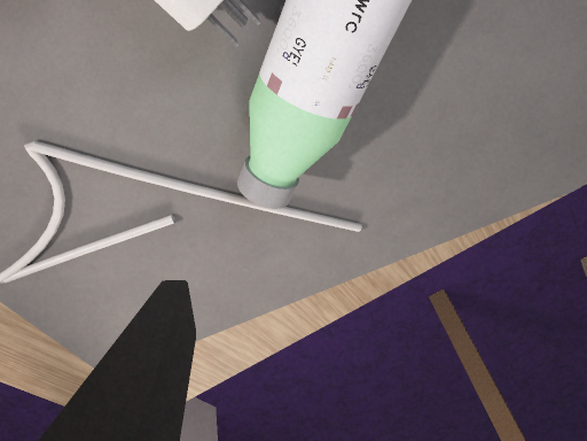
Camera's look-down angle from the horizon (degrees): 48
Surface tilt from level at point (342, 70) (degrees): 2
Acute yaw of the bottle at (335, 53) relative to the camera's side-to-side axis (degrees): 68
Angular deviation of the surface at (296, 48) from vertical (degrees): 41
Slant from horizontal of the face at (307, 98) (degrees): 18
